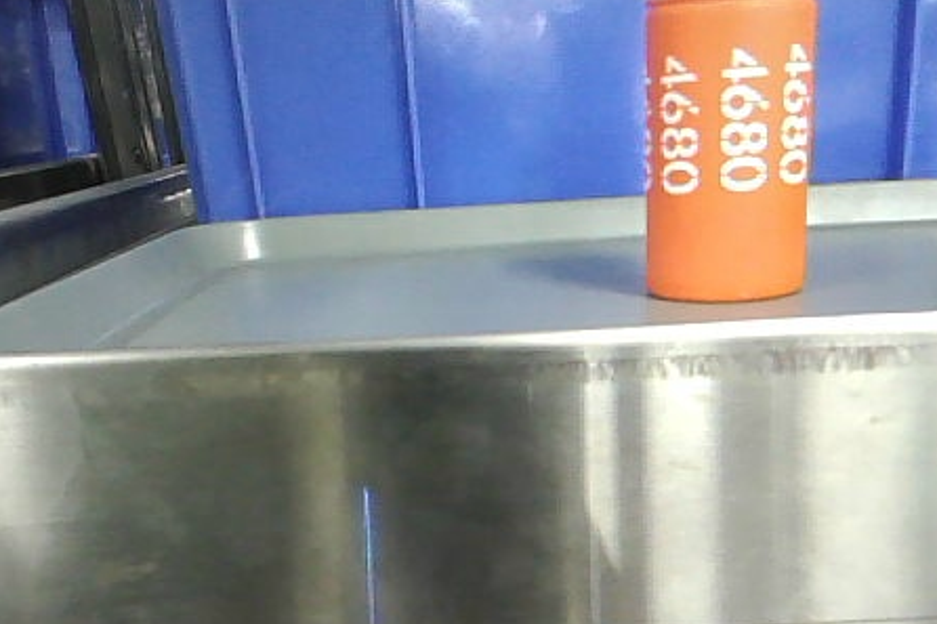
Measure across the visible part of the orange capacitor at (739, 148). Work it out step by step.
Physical span ~ 4.4 cm
Edges: (650, 148), (811, 148)
Span in pixels = 811 - 650 = 161 px
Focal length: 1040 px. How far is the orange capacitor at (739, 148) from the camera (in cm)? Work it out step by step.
Depth = focal length * physical span / span in pixels = 1040 * 4.4 / 161 = 28.4 cm
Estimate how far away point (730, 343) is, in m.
0.20
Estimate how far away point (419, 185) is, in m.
0.44
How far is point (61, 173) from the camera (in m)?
0.80
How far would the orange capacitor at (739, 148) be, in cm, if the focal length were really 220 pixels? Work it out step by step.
Depth = focal length * physical span / span in pixels = 220 * 4.4 / 161 = 6.0 cm
